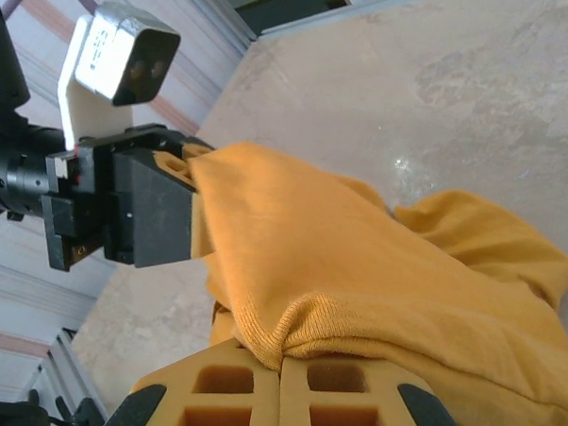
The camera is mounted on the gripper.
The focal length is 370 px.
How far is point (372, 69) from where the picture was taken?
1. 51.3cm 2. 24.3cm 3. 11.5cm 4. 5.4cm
1. 51.3cm
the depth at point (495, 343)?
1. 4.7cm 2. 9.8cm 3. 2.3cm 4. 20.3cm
2. 9.8cm
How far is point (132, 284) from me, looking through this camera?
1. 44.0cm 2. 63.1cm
2. 63.1cm
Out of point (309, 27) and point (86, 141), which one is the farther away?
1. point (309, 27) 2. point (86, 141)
1. point (309, 27)
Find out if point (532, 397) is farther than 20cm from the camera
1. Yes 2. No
2. No
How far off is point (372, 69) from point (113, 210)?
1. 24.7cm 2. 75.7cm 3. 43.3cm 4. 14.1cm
3. 43.3cm
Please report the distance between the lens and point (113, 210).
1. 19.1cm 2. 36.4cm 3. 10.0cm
1. 19.1cm
